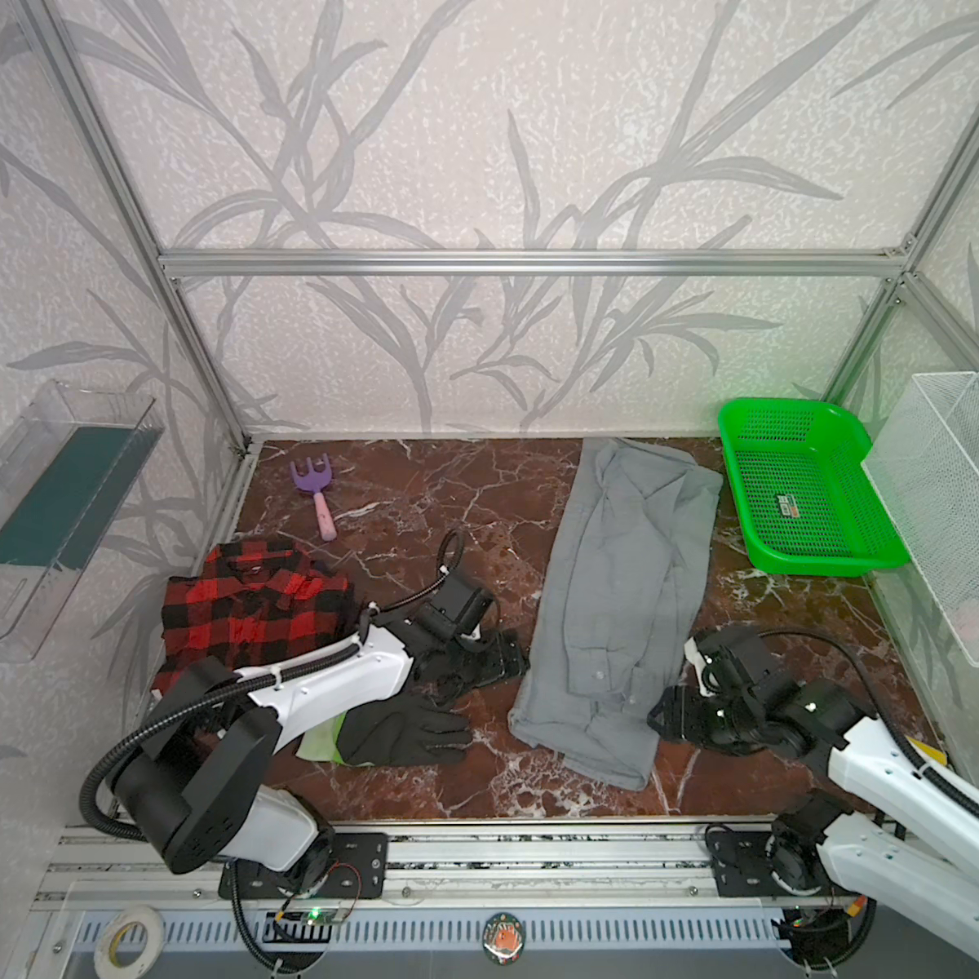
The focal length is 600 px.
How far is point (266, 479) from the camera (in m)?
1.189
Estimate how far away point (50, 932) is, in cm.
72.2
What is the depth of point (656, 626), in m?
0.965
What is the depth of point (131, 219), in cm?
89.2
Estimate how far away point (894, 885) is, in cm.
56.9
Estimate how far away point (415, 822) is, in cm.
80.7
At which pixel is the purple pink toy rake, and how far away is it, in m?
(314, 480), 1.175 m
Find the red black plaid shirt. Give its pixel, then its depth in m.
(271, 593), 0.927 m
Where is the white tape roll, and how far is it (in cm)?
(130, 941), 71.2 cm
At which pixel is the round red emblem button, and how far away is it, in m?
(504, 930), 0.710 m
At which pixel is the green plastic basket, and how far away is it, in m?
(808, 498), 1.144 m
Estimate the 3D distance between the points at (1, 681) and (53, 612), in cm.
17.2
